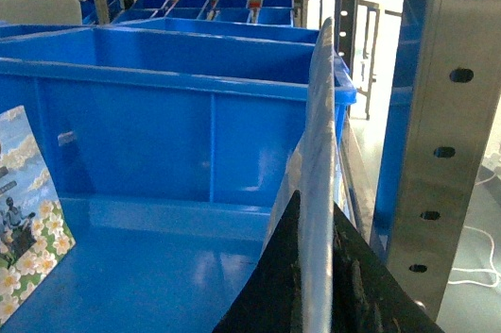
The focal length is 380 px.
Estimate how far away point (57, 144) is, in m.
0.428
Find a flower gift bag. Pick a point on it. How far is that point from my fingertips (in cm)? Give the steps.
Where the fingertips would meet: at (313, 201), depth ≈ 10.1 cm
Flower gift bag: at (19, 234), depth ≈ 33.6 cm
Forward = object depth - fingertip depth = 33.6 - 10.1 = 23.5 cm
Right of the fingertips ≈ -24.1 cm
Down from the fingertips ≈ 8.4 cm
Distance = √(forward² + right² + down²) = √(23.5² + (-24.1)² + 8.4²) = 34.7 cm
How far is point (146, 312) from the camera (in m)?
0.327
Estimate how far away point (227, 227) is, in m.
0.420
